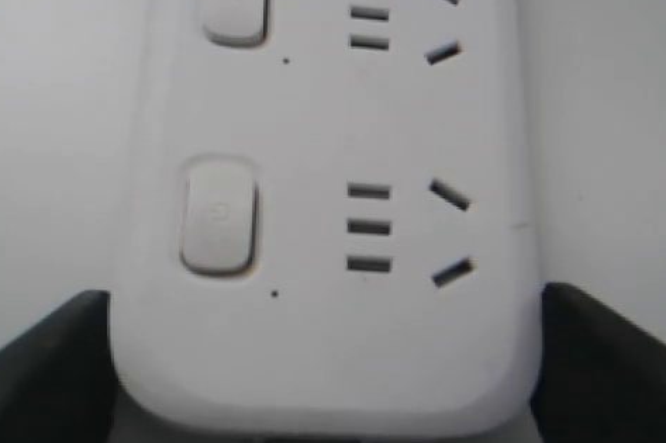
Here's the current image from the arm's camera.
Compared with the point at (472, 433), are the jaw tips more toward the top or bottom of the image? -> top
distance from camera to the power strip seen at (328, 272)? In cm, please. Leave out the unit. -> 11
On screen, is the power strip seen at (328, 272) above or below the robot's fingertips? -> above
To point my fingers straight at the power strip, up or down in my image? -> up
